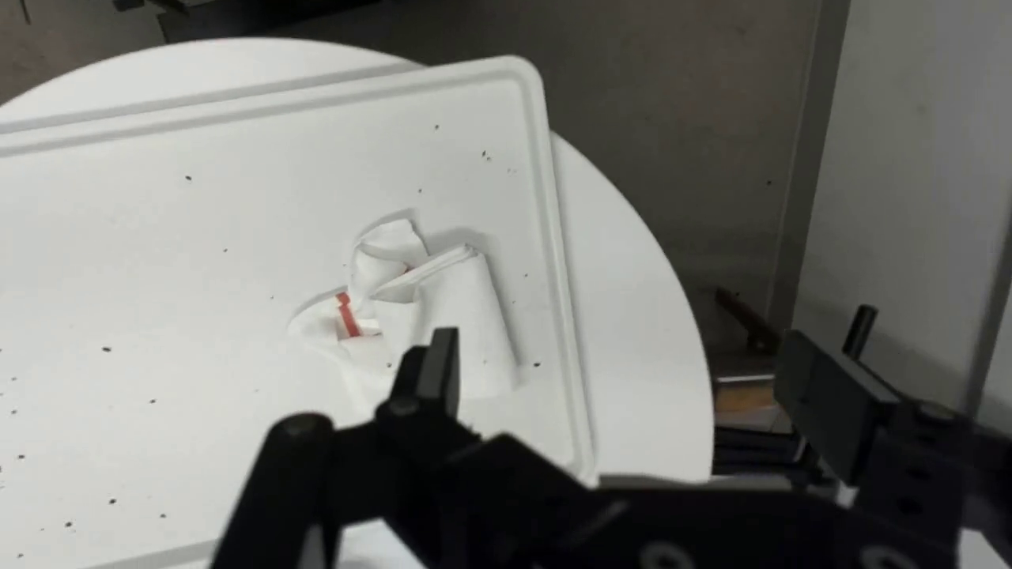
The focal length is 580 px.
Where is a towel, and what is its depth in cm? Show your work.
Location: (416, 293)
Edges: (309, 345), (495, 295)
Size in the image = sqrt((495 - 309)^2 + (345 - 295)^2) = 193 px
Real size: about 19.0 cm
Depth = focal length * real size / size in the image = 580 * 19.0 / 193 = 57.1 cm
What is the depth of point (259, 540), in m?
0.082
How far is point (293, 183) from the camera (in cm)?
53.5
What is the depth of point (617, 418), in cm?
64.0
